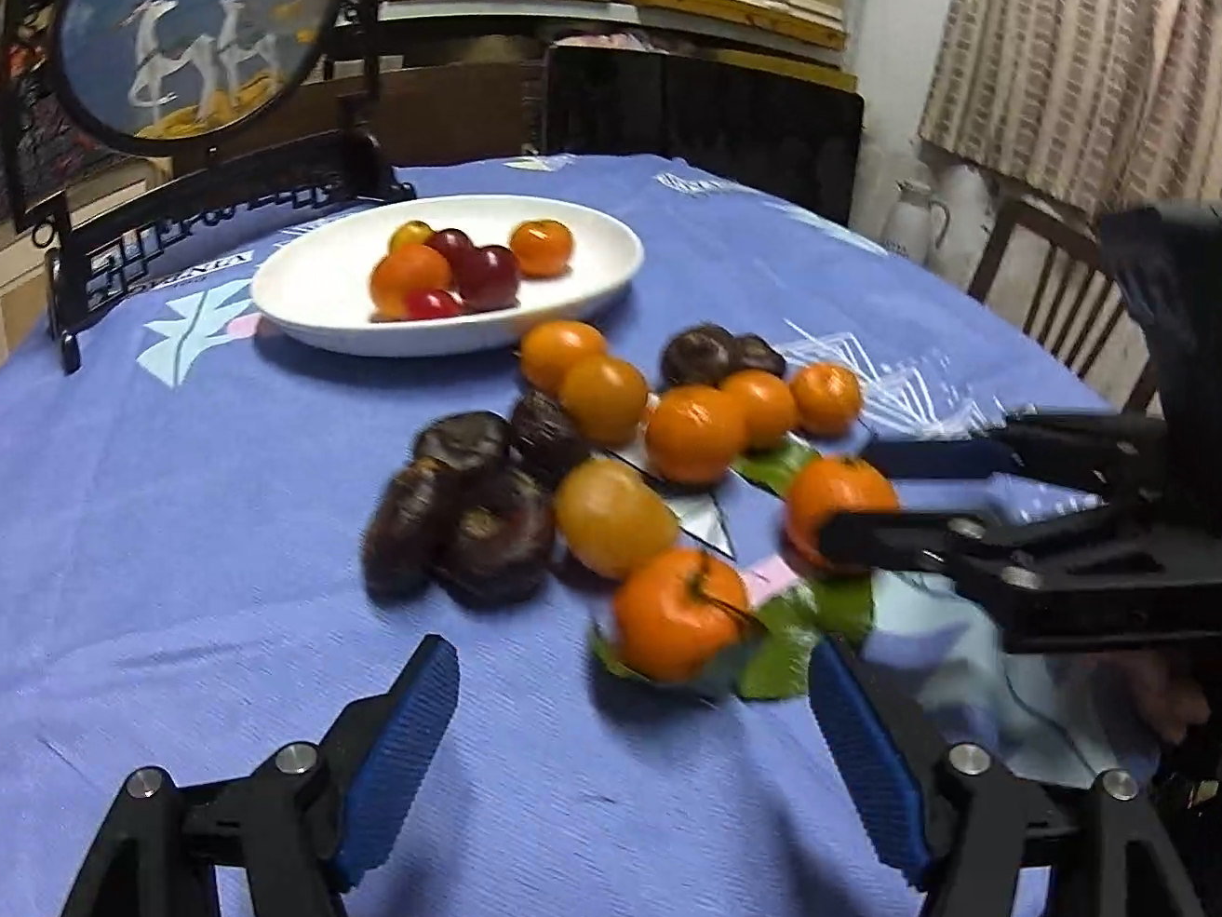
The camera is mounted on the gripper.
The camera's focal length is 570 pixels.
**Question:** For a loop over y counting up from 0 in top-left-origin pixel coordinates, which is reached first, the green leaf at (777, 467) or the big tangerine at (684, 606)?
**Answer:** the green leaf

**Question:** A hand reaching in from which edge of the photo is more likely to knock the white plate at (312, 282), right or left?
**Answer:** left

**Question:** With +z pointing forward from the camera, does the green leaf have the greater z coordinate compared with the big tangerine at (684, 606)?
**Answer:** yes

